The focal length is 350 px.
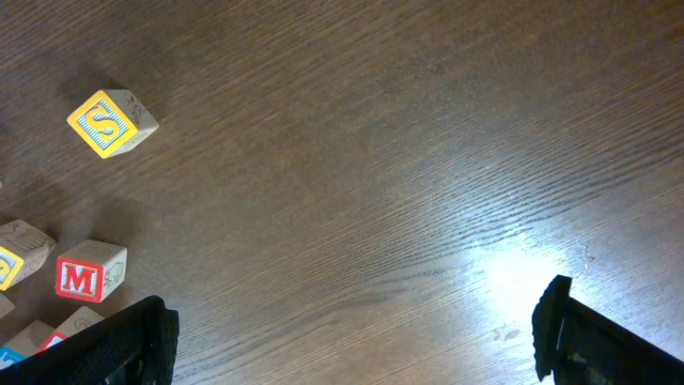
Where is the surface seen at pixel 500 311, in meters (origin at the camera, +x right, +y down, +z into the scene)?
(0.137, 0.102, 0.293)

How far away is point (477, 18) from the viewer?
229 millimetres

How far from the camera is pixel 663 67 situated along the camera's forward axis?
9.58 inches

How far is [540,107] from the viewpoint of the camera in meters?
0.25

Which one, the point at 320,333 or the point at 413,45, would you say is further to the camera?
the point at 320,333

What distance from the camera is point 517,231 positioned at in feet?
0.90

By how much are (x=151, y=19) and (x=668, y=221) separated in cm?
41.2

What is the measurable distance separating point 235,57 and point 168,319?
186mm

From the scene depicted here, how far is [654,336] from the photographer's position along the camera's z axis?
12.12 inches

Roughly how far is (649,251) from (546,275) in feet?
0.28

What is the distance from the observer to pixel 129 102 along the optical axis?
220 millimetres

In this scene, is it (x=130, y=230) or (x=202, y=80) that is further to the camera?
(x=130, y=230)

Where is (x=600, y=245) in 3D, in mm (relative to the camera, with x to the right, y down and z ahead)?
(213, 44, 280)

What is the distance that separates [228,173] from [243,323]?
0.413 ft

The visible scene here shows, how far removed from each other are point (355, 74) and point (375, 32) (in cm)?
2.9

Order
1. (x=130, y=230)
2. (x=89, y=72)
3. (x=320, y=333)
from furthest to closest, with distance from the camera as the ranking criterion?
1. (x=320, y=333)
2. (x=130, y=230)
3. (x=89, y=72)

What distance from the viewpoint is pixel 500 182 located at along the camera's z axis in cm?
26.1

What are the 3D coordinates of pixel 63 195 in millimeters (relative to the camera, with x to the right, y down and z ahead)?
(-199, 2, 247)

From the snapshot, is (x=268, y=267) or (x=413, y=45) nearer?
(x=413, y=45)

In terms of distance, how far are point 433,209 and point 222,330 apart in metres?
0.20

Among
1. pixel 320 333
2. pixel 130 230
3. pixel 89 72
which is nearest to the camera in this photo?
pixel 89 72

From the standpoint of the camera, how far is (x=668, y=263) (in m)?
0.29

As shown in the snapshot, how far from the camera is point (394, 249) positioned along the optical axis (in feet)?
0.89
